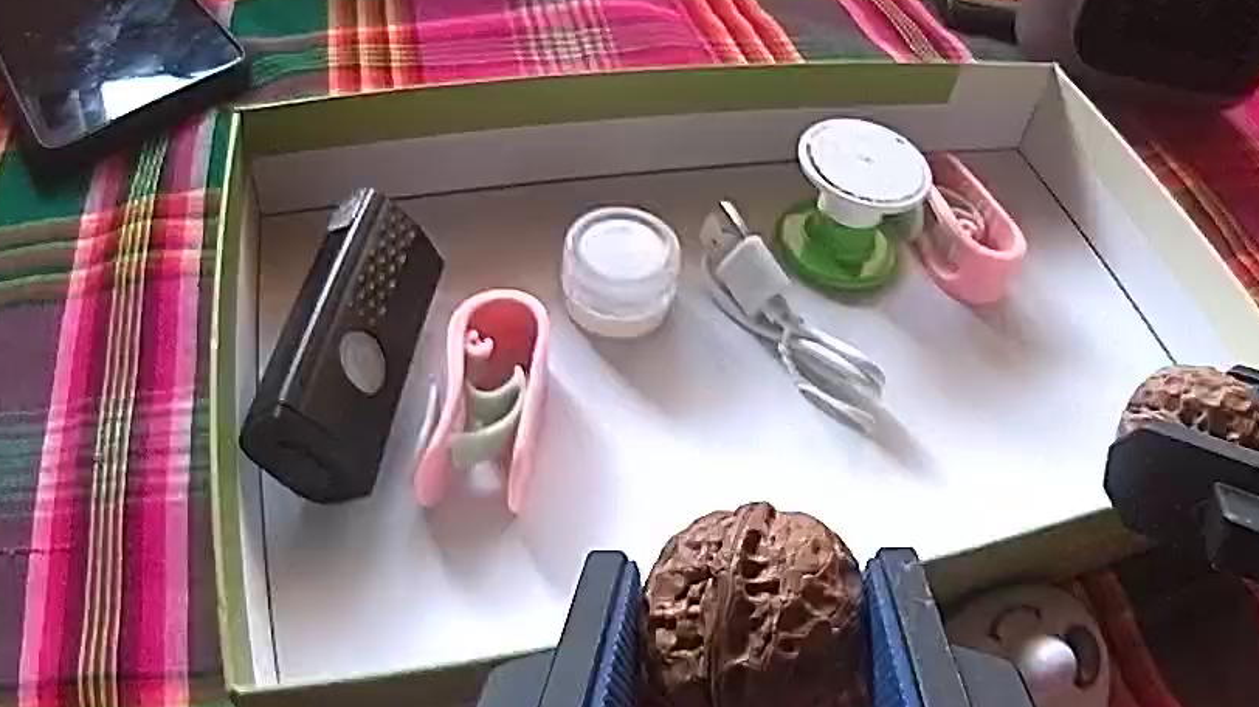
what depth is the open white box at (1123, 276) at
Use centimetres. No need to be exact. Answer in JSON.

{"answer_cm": 27}

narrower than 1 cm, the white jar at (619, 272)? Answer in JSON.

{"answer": false}

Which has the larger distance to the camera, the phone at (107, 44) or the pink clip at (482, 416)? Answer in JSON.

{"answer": "phone"}

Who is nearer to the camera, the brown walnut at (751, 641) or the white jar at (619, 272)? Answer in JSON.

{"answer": "brown walnut"}

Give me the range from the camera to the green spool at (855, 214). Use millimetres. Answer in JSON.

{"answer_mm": 236}

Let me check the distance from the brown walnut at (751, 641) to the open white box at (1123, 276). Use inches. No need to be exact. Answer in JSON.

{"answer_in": 8}

